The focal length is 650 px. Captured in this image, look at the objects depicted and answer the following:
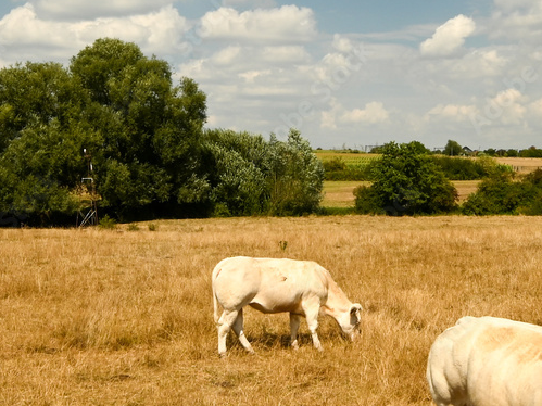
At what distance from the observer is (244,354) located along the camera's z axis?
10.1 m

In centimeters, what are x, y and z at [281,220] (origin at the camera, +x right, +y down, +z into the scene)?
(76, 137, 4802)

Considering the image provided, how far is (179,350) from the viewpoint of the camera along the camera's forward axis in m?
10.2

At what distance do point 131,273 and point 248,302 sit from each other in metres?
8.05

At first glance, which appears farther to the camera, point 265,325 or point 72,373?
point 265,325

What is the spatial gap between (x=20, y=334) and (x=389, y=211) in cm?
5547

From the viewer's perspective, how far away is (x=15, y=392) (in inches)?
312

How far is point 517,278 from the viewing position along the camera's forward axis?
15.7 m

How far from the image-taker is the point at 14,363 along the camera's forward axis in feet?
30.6

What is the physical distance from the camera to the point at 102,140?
4633 centimetres

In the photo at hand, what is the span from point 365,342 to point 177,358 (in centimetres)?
298

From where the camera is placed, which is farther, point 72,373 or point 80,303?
point 80,303

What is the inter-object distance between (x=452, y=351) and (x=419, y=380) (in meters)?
2.98

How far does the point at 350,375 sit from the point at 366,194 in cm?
5753

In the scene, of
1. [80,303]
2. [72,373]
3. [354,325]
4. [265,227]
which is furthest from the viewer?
[265,227]

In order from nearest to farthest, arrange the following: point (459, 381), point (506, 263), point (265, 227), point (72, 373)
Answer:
point (459, 381), point (72, 373), point (506, 263), point (265, 227)

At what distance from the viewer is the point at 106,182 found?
46929mm

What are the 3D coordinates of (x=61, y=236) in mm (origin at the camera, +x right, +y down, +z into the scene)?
(-9459, 1496, 28640)

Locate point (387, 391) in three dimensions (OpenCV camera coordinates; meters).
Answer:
(1.46, 2.37, 8.05)

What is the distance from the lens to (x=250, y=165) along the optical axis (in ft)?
196

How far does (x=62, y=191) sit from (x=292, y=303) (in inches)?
1524

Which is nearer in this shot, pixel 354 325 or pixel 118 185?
pixel 354 325

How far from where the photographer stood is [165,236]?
30.7 metres
